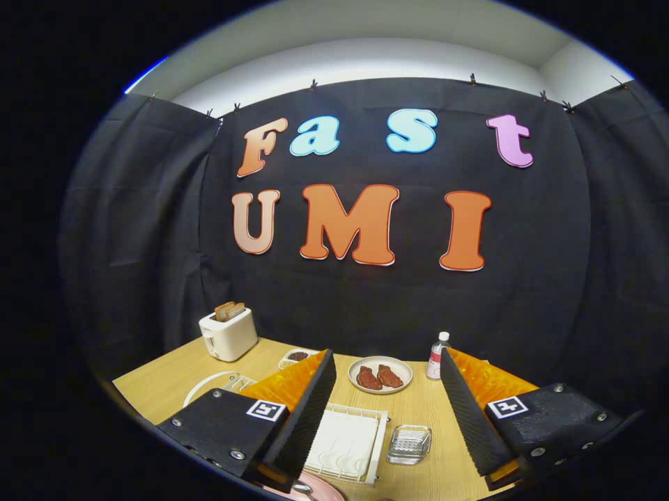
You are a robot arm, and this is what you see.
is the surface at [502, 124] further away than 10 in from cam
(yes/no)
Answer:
yes
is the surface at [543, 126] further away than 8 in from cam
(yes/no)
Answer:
yes
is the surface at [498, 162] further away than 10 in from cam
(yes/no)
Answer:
yes
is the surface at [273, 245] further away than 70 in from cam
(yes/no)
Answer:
no
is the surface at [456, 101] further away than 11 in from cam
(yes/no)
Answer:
yes
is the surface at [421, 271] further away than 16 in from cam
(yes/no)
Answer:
yes
